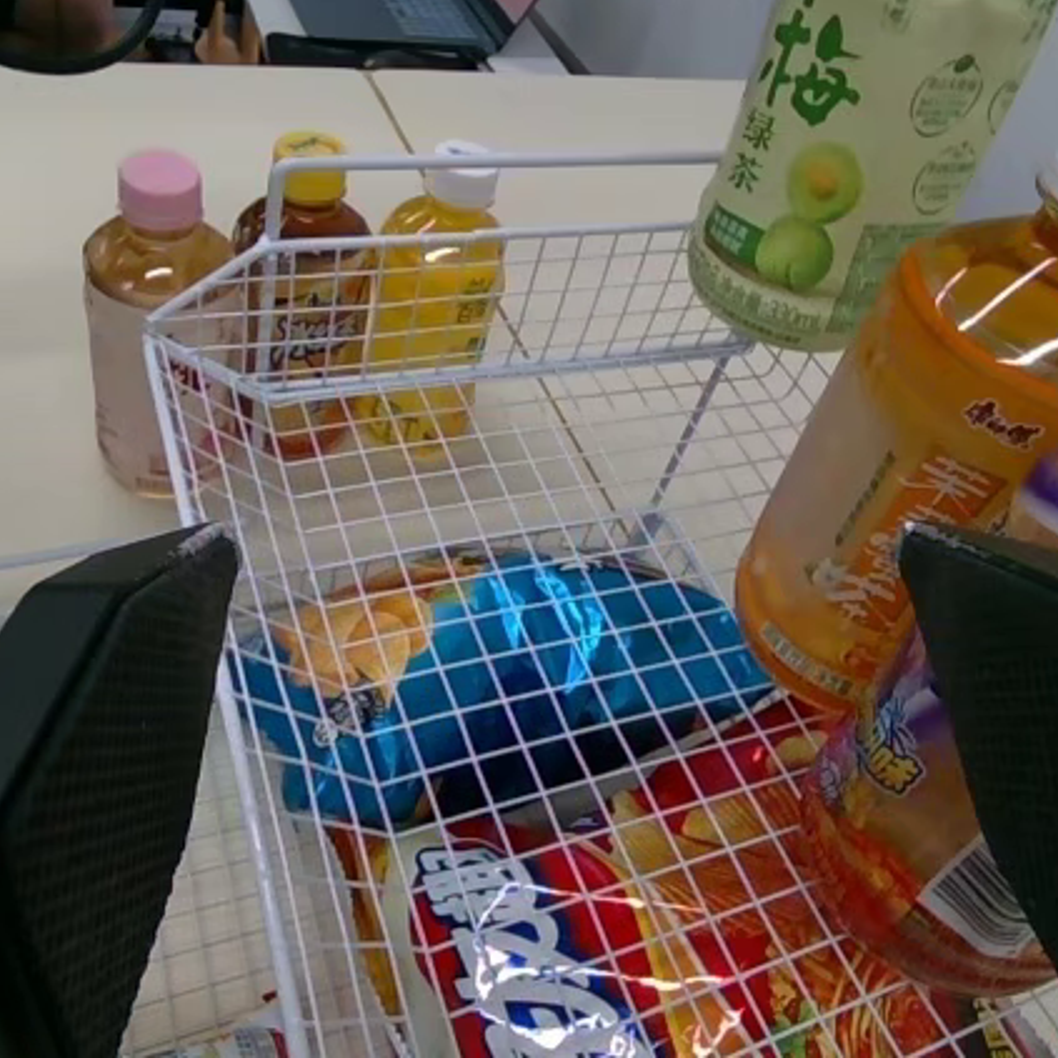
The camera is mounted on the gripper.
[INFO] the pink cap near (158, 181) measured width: 3.0 centimeters
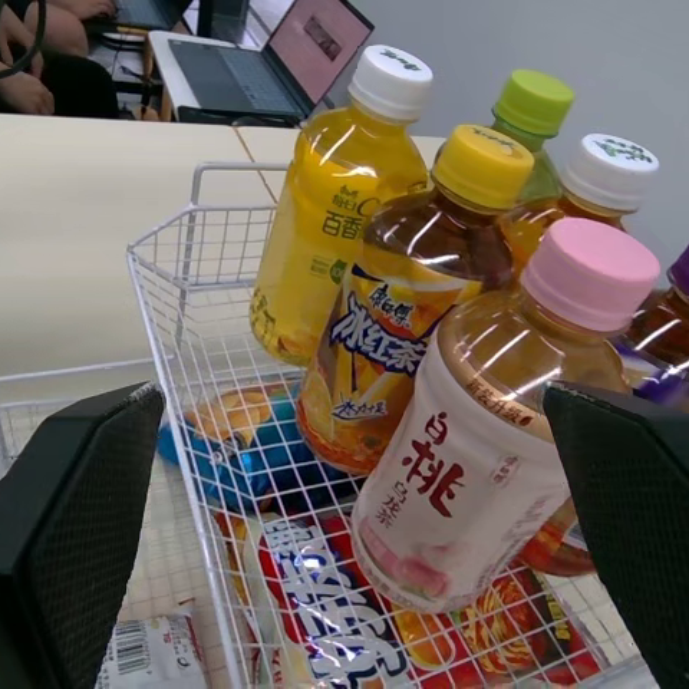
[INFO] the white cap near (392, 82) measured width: 3.1 centimeters
